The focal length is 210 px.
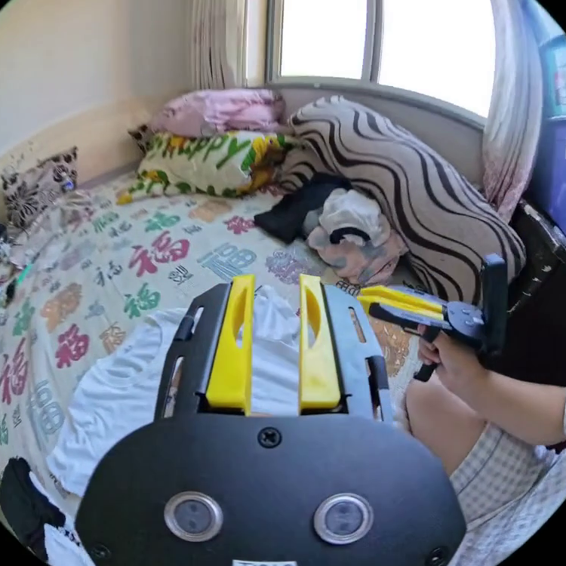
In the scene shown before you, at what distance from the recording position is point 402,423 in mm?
345

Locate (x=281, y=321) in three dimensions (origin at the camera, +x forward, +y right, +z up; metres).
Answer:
(0.505, -0.004, -0.092)

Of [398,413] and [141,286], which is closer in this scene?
[398,413]

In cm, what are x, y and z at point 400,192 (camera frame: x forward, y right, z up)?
(52.6, 34.4, 25.7)

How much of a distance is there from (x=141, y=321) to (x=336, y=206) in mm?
634

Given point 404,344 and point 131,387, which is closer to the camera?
point 131,387

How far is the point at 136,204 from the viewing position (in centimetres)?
89.9

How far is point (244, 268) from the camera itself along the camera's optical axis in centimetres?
62.1

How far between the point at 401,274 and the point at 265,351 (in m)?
0.496

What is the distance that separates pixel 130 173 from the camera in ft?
4.152

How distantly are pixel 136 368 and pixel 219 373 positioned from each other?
470mm

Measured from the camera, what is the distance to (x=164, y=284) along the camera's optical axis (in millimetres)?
557

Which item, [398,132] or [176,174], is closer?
[398,132]

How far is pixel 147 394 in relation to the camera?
35.5 centimetres

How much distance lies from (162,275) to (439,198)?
84.4cm

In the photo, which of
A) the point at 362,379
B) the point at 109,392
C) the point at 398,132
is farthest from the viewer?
the point at 398,132

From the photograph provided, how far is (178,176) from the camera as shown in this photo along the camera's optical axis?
97.4cm

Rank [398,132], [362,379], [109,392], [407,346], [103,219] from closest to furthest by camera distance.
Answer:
[362,379], [109,392], [407,346], [398,132], [103,219]

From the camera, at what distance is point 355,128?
62.5cm

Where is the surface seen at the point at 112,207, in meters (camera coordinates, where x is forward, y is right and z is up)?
(0.893, -0.951, 0.410)

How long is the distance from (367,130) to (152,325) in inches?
36.23

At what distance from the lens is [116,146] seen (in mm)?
1172

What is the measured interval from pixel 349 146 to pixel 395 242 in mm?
375
